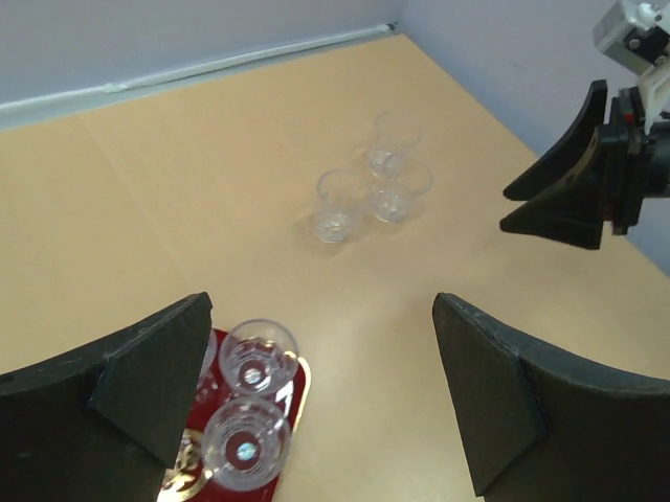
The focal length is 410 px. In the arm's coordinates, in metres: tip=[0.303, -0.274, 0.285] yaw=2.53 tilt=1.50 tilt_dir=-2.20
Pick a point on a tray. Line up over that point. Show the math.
Tray: at (186, 481)
Where the gripper would land: (259, 438)
Offset right in the picture ~ -0.056 m
Offset up in the picture ~ -0.034 m
Picture right, in the arm's axes = (cos(yaw), sin(yaw)) = (cos(2.53), sin(2.53)) = (-0.819, 0.574)
Picture up, in the arm's axes = (-sin(yaw), cos(yaw)) = (-0.574, -0.819)
Move = offset right * picture right + offset up * picture up = -0.056 * (-0.819, 0.574) + (-0.034) * (-0.574, -0.819) = (0.065, -0.004) m
Target = tip + move = (0.303, -0.274) + (0.065, -0.004) = (0.368, -0.278) m
Length of the move = sqrt(0.065**2 + (-0.004)**2) = 0.065 m
Lined up before the move (within 0.02 m)? 0.065 >= 0.02, so no
